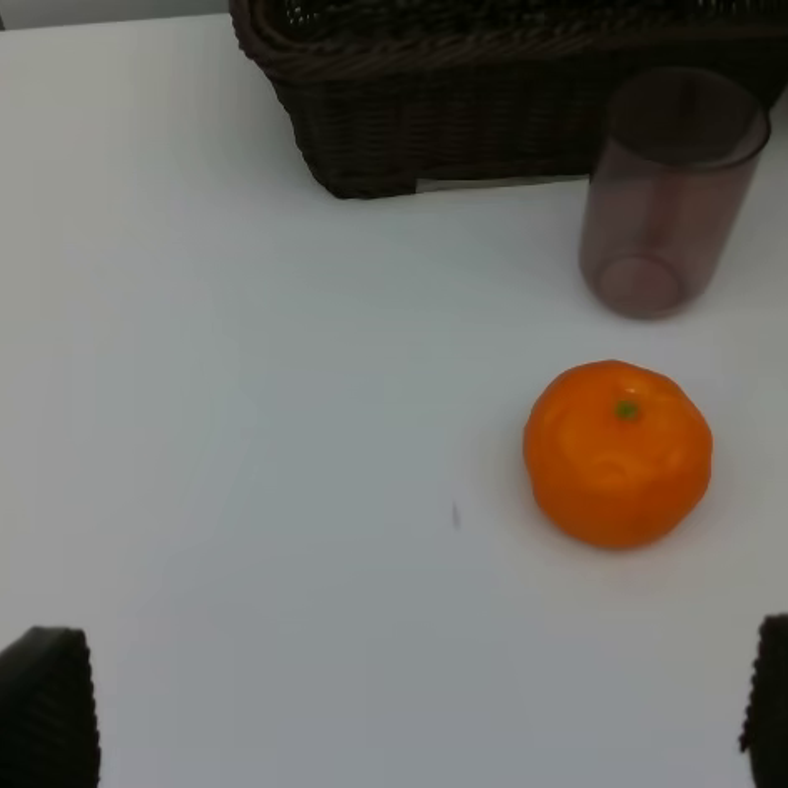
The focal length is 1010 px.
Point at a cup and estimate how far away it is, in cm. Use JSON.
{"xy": [671, 194], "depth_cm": 43.1}
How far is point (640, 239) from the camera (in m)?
0.457
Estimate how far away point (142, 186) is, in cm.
55.7
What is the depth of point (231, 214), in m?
0.545
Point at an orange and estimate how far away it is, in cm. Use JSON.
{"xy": [618, 454], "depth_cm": 39.2}
